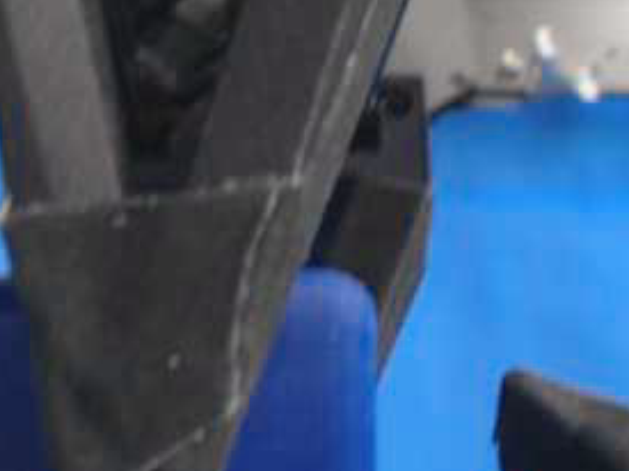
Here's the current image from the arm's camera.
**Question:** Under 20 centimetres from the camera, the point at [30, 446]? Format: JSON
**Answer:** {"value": true}

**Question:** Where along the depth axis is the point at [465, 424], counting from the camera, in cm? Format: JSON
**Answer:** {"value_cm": 52.3}

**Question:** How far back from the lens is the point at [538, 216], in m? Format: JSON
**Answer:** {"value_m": 0.612}

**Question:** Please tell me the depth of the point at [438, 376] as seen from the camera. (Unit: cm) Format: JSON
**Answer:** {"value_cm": 54.1}

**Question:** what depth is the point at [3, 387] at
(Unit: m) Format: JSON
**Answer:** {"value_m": 0.127}

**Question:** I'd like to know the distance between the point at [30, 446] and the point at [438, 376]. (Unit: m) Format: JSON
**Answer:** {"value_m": 0.421}

